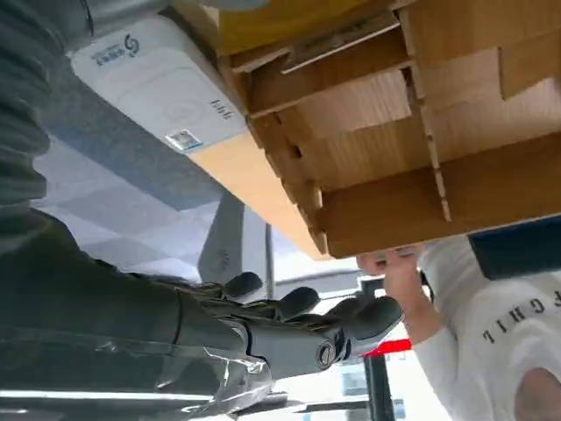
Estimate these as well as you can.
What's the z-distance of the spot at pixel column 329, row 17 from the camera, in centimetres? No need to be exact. 20 centimetres
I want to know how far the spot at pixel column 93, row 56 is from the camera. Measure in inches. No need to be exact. 10 inches
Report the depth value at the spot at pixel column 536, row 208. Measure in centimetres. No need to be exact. 26 centimetres
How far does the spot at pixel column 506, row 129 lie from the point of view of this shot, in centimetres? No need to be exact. 28 centimetres
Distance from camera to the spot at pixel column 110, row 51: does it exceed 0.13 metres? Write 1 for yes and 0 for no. 1
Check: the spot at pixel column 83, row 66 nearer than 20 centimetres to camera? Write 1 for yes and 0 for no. 0
